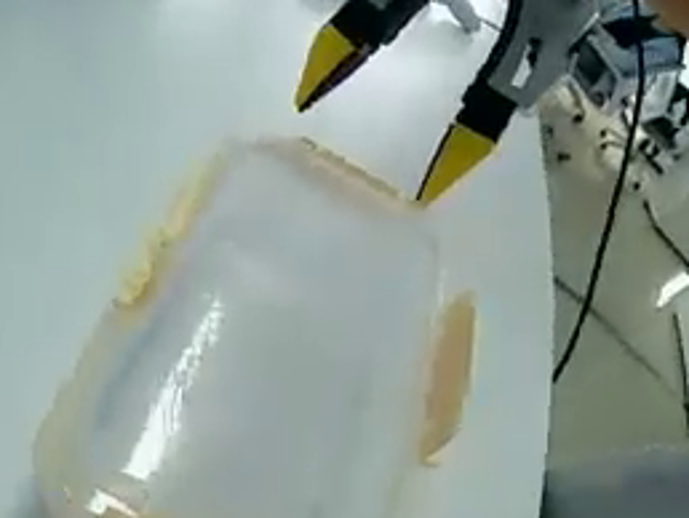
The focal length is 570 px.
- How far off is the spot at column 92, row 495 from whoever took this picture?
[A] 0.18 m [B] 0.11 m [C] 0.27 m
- B
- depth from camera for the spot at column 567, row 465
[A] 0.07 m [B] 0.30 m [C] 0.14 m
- B
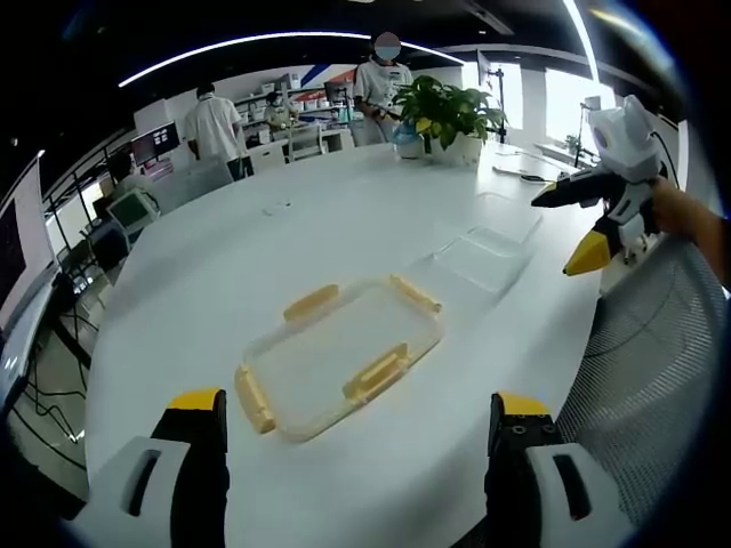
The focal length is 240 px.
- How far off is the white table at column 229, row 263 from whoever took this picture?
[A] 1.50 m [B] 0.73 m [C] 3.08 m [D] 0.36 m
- D
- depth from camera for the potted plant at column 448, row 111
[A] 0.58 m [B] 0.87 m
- A
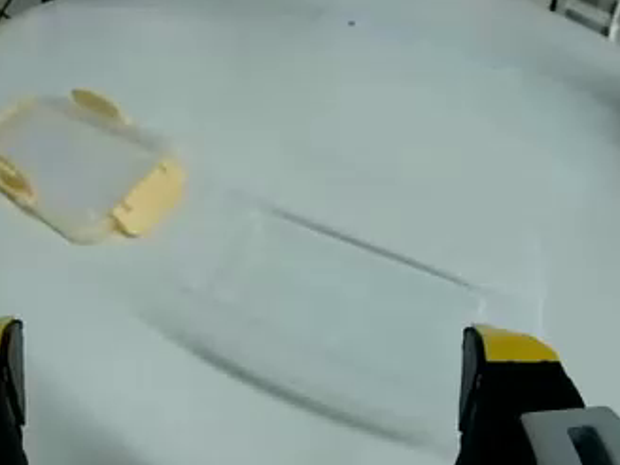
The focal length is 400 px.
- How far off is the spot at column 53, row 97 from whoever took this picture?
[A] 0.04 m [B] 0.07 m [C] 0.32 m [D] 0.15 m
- C
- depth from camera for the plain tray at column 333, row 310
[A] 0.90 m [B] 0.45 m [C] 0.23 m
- C
